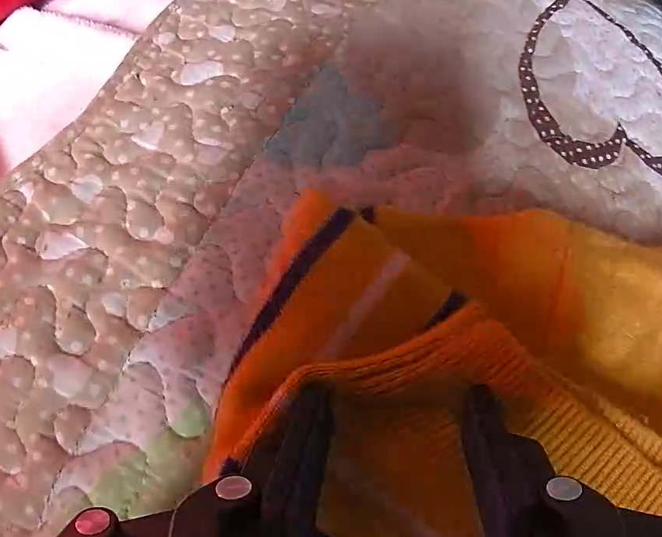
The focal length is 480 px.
The distance from the camera to the quilted bedspread at pixel x=87, y=219 comes out to 15.2 centimetres.
The quilted bedspread at pixel x=87, y=219 and point x=5, y=247 sit about 3.4 centimetres from each other.
From where the picture was taken, point x=109, y=453 is about 12.1 centimetres away.
